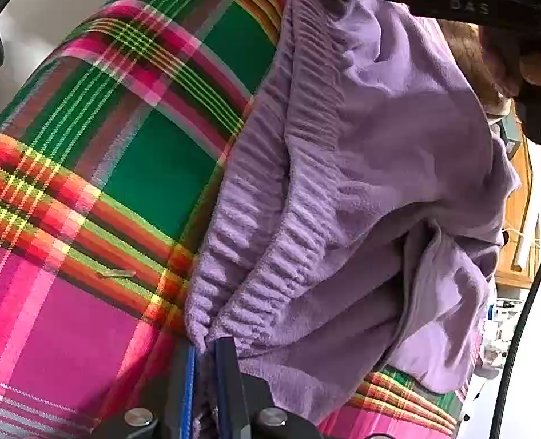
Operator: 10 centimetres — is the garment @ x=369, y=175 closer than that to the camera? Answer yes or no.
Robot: no
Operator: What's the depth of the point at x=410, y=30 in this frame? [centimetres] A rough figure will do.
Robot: 22 centimetres
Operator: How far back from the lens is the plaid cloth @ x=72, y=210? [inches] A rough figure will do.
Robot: 4 inches
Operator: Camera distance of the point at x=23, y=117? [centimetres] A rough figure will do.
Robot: 9 centimetres
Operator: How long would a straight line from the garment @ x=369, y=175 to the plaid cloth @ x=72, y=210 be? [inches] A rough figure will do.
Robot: 6 inches
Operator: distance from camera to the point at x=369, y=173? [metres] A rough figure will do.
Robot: 0.18 metres
